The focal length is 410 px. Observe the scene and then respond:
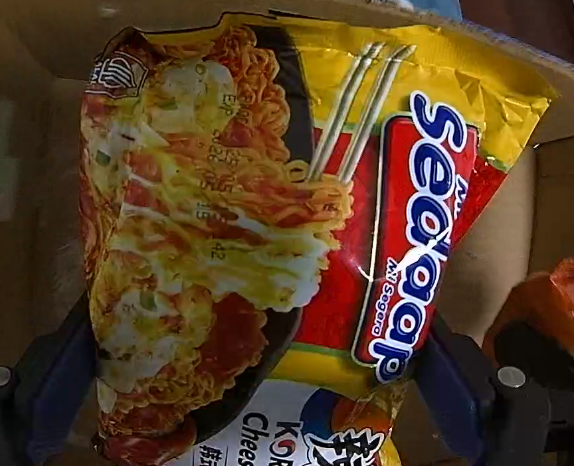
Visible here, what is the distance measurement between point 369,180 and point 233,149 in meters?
0.028

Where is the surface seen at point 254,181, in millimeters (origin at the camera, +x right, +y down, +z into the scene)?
(-6, -10, 80)

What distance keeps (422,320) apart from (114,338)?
0.230 ft

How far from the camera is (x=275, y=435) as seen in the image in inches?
3.57

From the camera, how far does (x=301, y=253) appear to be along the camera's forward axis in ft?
0.269

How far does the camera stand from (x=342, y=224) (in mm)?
82

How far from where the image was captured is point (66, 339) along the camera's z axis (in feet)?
0.268

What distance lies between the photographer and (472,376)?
0.076m

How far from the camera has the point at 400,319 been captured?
0.283 feet

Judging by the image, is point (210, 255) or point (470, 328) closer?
point (210, 255)

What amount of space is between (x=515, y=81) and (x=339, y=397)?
87 millimetres

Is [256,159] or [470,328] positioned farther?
[470,328]

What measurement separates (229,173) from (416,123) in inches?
1.60

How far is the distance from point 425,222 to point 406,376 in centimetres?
3.8

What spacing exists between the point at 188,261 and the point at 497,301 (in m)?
0.214

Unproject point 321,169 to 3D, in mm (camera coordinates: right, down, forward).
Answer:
(7, -13, 80)

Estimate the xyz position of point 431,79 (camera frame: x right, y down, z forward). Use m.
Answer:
(0.033, -0.033, 0.082)

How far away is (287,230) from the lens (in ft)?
0.267

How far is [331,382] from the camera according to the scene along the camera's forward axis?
8.7 centimetres

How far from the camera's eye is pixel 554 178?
8.59 inches
